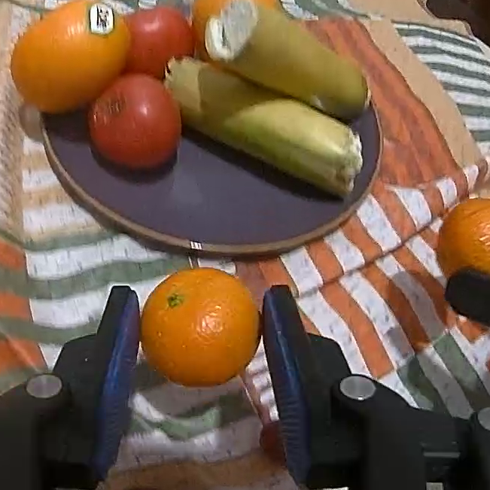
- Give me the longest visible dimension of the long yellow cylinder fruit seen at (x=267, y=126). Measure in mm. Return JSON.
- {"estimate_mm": 111}
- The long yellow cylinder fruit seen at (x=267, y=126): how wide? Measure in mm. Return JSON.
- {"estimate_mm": 33}
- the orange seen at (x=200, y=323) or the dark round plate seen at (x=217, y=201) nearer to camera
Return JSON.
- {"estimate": "orange"}
